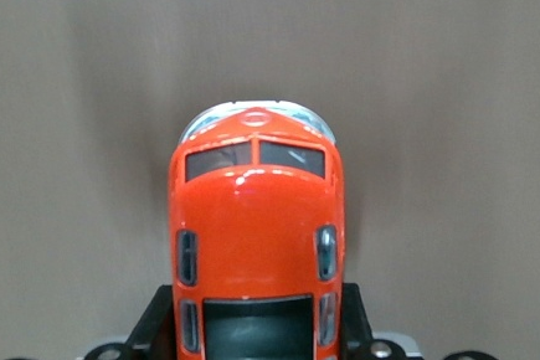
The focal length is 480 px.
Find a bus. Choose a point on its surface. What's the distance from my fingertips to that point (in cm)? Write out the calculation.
Where the fingertips would meet: pixel (259, 308), depth ≈ 16.4 cm
Bus: pixel (256, 171), depth ≈ 11.4 cm
Ahead = object depth - fingertip depth = 11.4 - 16.4 = -5.0 cm
Right of the fingertips ≈ 0.3 cm
Down from the fingertips ≈ -5.2 cm
Total distance = sqrt(ahead^2 + right^2 + down^2) = sqrt((-5.0)^2 + 0.3^2 + (-5.2)^2) = 7.2 cm
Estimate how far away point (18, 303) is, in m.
0.169
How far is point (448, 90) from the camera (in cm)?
16.7
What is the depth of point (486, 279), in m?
0.179
